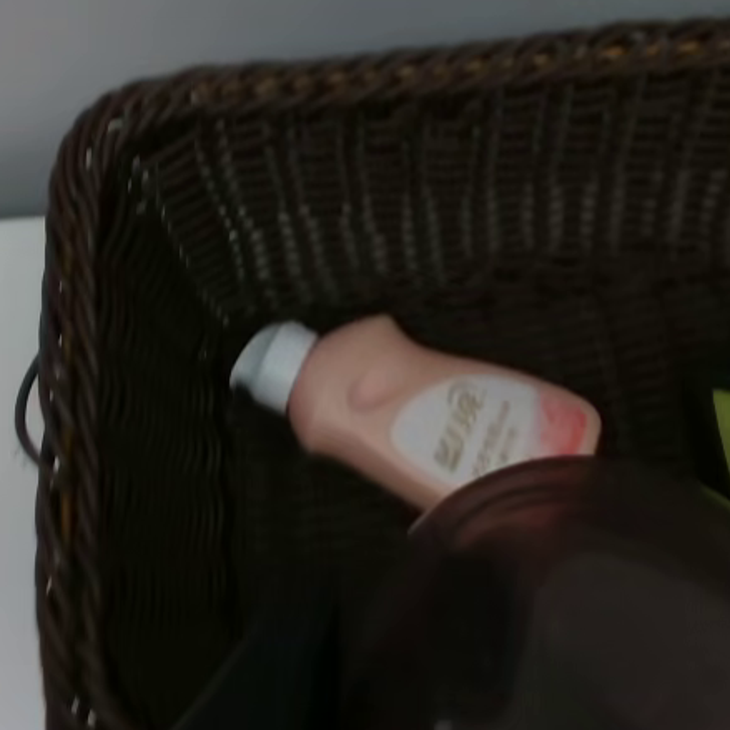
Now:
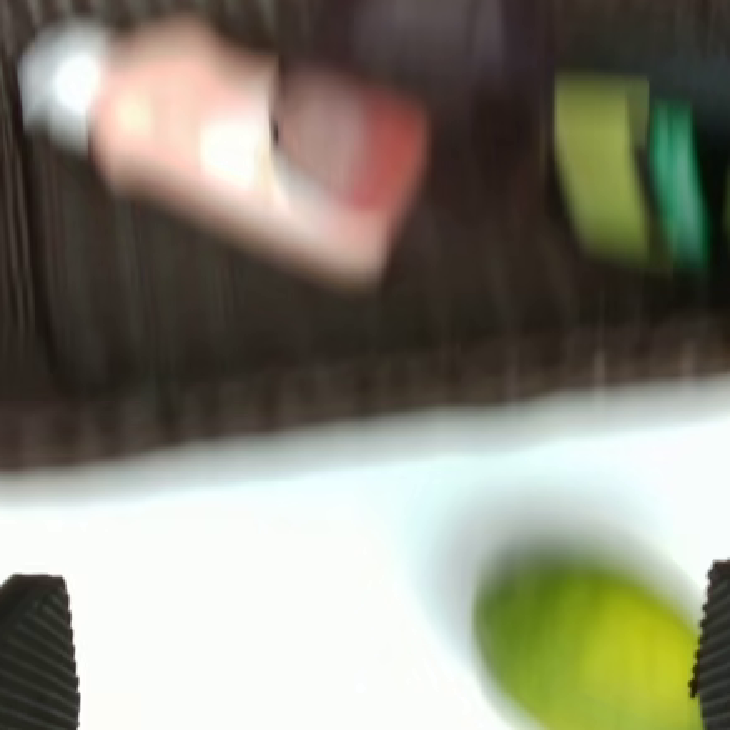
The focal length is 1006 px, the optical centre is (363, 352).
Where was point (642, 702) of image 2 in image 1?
out of view
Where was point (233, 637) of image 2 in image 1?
out of view
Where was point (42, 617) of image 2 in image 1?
on the gripper
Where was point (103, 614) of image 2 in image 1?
out of view
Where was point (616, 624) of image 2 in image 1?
out of view
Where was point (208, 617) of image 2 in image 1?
out of view
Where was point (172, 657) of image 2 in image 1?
out of view
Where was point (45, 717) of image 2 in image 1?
on the gripper
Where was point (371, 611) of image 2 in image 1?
out of view
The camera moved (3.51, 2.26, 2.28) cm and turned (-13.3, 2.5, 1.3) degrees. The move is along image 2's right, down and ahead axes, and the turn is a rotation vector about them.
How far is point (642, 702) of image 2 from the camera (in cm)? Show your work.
In image 1: out of view, so can't triangulate
Estimated depth ≈ 24.8 cm
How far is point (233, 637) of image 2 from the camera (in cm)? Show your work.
In image 1: out of view, so can't triangulate
Estimated depth ≈ 27.9 cm
